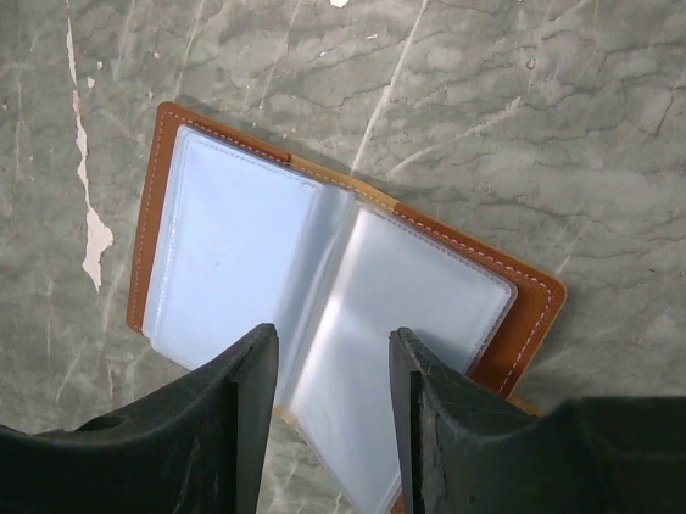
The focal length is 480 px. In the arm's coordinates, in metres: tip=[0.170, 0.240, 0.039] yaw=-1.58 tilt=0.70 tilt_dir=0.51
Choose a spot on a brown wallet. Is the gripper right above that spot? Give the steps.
Brown wallet: at (541, 294)
Where the gripper would land: (362, 312)
Gap right in the picture ≈ 0.057 m
Gap up in the picture ≈ 0.013 m
Picture right, in the arm's axes = (cos(yaw), sin(yaw)) = (cos(-1.58), sin(-1.58)) = (-0.009, -1.000)
Picture up, in the arm's axes = (-sin(yaw), cos(yaw)) = (1.000, -0.009)
Move = gap right · picture right + gap up · picture up = 0.057 · (-0.009, -1.000) + 0.013 · (1.000, -0.009) = (0.012, -0.057) m
New position = tip + move = (0.170, 0.240) + (0.012, -0.057) = (0.182, 0.183) m
Distance to move = √(0.012² + (-0.057)²) = 0.058 m
Lined up (within 0.02 m)? 0.058 ≥ 0.02, so no
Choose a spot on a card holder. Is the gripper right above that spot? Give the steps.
Card holder: at (254, 235)
Where the gripper would land: (362, 312)
Gap right in the picture ≈ -0.040 m
Gap up in the picture ≈ 0.025 m
Picture right, in the arm's axes = (cos(yaw), sin(yaw)) = (cos(-1.58), sin(-1.58)) = (-0.009, -1.000)
Picture up, in the arm's axes = (-sin(yaw), cos(yaw)) = (1.000, -0.009)
Move = gap right · picture right + gap up · picture up = -0.040 · (-0.009, -1.000) + 0.025 · (1.000, -0.009) = (0.025, 0.040) m
New position = tip + move = (0.170, 0.240) + (0.025, 0.040) = (0.195, 0.280) m
Distance to move = √(0.025² + 0.040²) = 0.047 m
Lined up (within 0.02 m)? 0.047 ≥ 0.02, so no
